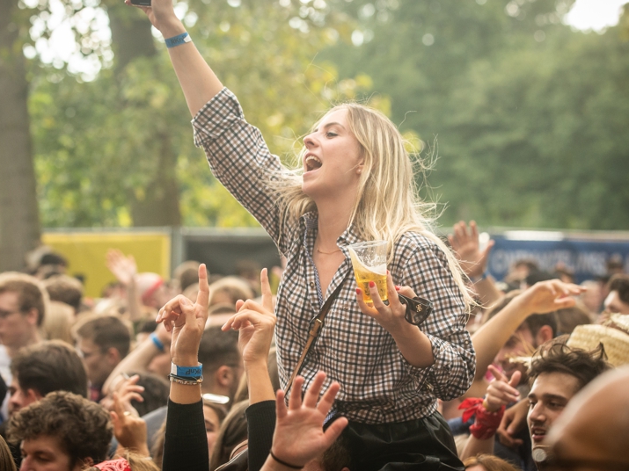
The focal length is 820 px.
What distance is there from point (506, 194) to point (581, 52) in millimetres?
6090

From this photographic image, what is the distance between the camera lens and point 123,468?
9.59ft

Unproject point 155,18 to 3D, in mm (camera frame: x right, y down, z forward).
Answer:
(-616, -842, 3163)

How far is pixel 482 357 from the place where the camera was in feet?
12.0

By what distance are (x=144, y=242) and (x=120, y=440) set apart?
7823 millimetres

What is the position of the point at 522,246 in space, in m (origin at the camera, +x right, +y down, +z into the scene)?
(2.73, 0.14, 10.94)

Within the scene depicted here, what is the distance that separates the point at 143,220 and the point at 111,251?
19.7ft

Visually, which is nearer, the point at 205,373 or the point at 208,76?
the point at 208,76

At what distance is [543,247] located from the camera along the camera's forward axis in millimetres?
10961

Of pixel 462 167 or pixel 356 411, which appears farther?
pixel 462 167

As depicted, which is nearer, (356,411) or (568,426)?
(568,426)

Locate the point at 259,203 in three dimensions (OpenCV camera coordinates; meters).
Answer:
(-0.21, -0.12, 3.15)

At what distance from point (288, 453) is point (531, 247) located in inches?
372

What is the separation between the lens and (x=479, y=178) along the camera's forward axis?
108 feet

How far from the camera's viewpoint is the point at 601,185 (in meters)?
31.0

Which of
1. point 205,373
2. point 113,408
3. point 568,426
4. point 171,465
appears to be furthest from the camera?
point 205,373

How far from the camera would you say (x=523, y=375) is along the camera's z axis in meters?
4.15

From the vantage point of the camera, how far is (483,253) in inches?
185

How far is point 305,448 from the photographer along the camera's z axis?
6.44 ft

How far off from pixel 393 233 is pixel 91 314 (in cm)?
363

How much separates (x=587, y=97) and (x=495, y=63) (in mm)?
5360

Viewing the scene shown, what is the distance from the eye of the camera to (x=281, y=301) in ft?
9.61

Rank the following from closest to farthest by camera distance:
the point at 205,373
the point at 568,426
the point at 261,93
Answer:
1. the point at 568,426
2. the point at 205,373
3. the point at 261,93
